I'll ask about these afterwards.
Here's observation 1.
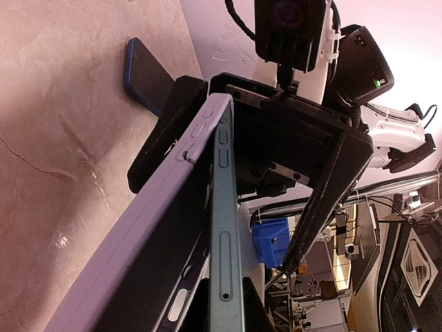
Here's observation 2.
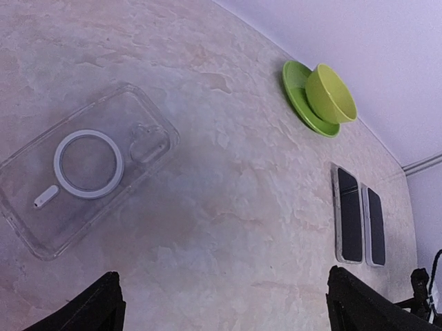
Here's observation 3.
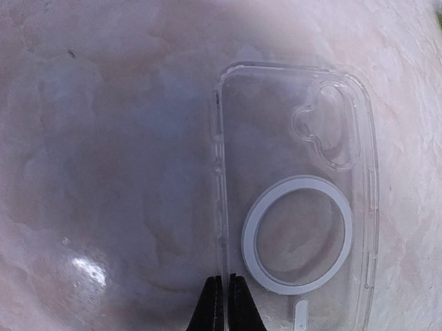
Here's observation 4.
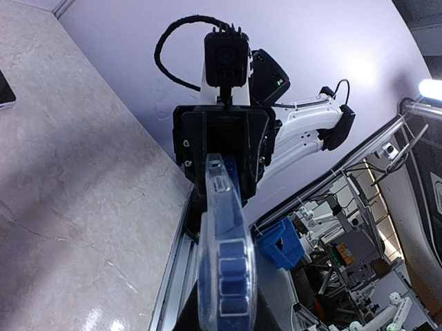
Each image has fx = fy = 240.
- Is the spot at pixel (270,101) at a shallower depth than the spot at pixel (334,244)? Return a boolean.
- true
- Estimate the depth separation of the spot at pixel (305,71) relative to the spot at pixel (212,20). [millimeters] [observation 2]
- The range offset of the spot at pixel (305,71) beyond the spot at pixel (212,20) is 72mm.
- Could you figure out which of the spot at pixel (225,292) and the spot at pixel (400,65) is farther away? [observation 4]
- Of the spot at pixel (225,292) and the spot at pixel (400,65), the one with the larger depth is the spot at pixel (400,65).
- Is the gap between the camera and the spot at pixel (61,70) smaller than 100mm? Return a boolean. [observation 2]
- false
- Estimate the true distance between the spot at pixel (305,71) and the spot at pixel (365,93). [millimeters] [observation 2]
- The estimated distance from the spot at pixel (365,93) to the spot at pixel (305,71) is 232mm.
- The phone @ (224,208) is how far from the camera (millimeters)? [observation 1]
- The z-distance from the camera to the phone @ (224,208) is 70mm.
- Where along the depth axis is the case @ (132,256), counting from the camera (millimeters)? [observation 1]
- The camera is separated from the case @ (132,256) by 58mm.
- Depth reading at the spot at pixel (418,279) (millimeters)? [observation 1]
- The spot at pixel (418,279) appears at a camera distance of 2578mm.
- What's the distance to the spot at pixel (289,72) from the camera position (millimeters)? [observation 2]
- The z-distance from the camera to the spot at pixel (289,72) is 370mm.
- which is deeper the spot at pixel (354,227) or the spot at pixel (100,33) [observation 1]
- Between the spot at pixel (354,227) and the spot at pixel (100,33), the greater distance from the camera belongs to the spot at pixel (354,227).
